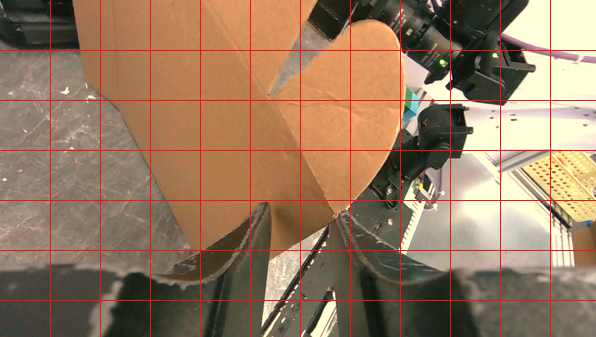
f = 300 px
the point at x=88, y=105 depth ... 0.352 m
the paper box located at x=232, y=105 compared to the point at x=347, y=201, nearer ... The point at x=347, y=201
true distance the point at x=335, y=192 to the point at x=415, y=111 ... 0.589 m
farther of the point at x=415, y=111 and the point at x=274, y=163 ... The point at x=415, y=111
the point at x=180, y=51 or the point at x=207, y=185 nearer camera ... The point at x=180, y=51
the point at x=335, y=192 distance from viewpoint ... 0.129 m
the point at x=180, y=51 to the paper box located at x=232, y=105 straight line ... 0.058 m
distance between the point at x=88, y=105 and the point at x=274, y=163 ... 0.319 m
